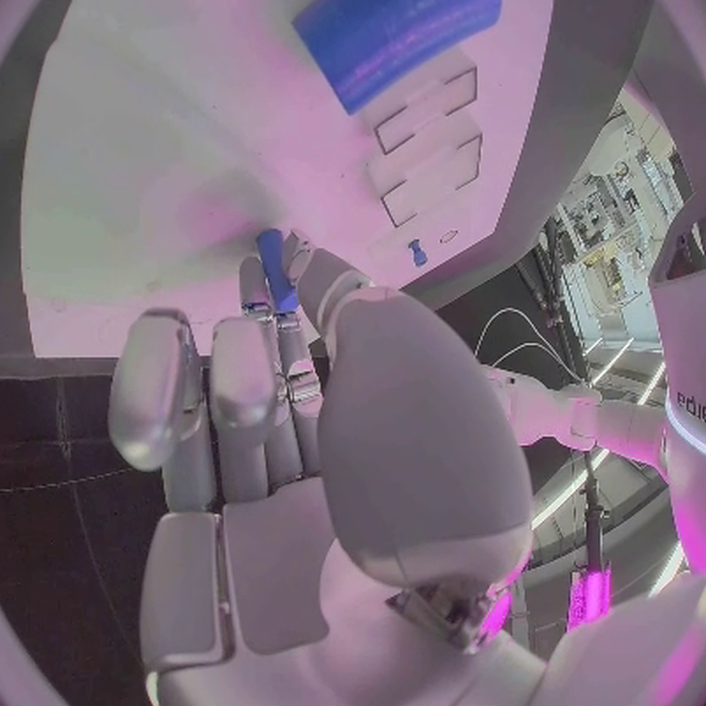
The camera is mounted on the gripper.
Tell me the distance from the camera to the small blue peg located at column 275, row 270. Give it in cm. Return JSON. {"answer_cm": 12.6}
Let me know the depth of point column 433, row 208. Give it in cm. Return JSON. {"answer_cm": 18.7}
If I'm looking through this camera, how far away is point column 389, row 189? Give it in cm. Return JSON. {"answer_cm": 12.4}
Compare the depth of point column 261, row 238 and point column 397, row 92; which is closer to the camera? Return JSON. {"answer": "point column 397, row 92"}
What distance is point column 161, row 192 from the camera at? Give it in cm. Return JSON. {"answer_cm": 7.8}
Kindly provide the distance between the small blue peg located at column 275, row 270 and point column 154, row 175. Give it in cm. Return JSON. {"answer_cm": 7.4}
Depth estimate for point column 154, row 175, please. Give it in cm. Return JSON. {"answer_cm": 6.9}
